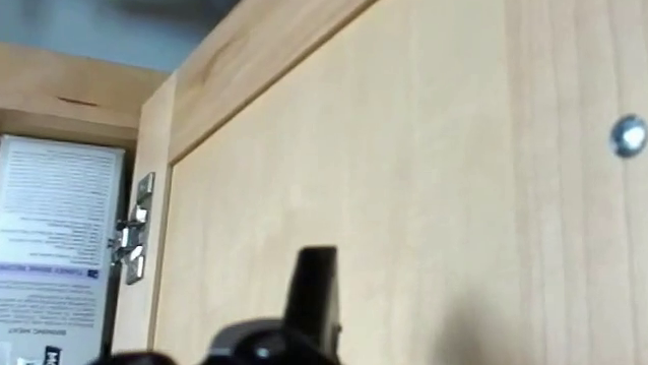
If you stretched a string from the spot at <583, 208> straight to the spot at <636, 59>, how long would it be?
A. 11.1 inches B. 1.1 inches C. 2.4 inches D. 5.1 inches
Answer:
B.
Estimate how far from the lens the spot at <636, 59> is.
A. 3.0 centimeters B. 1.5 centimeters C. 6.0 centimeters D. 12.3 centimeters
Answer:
D.
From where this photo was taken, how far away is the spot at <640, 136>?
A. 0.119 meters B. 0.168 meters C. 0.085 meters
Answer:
A.
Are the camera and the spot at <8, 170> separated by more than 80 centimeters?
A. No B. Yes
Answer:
A.
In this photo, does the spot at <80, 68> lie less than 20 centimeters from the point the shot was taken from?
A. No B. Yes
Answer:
A.
